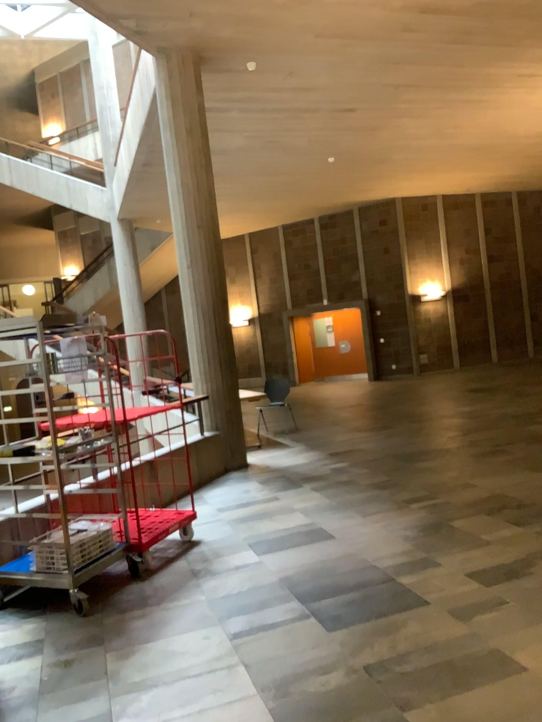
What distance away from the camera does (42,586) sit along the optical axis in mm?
3645

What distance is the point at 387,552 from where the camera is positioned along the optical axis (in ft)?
12.8

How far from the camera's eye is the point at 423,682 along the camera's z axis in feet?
8.14

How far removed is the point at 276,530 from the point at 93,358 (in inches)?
73.8

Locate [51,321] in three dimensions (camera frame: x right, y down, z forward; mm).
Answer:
(-1518, -257, 4160)

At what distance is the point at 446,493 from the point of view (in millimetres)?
4930

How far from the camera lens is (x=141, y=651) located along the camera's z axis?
3.00m

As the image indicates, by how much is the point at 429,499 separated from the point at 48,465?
2.91 m

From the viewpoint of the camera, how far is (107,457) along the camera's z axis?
4301 millimetres

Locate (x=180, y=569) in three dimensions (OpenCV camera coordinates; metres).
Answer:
(-0.61, 1.40, 4.03)

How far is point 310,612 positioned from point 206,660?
0.63 m

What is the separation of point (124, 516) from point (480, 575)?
7.97 ft

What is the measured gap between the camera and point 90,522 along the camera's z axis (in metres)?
4.16

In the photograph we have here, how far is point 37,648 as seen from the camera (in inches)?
125

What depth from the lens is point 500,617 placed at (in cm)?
292

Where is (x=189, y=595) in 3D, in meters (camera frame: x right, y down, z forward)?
(-0.49, 1.41, 3.60)

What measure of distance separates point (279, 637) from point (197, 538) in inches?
69.4
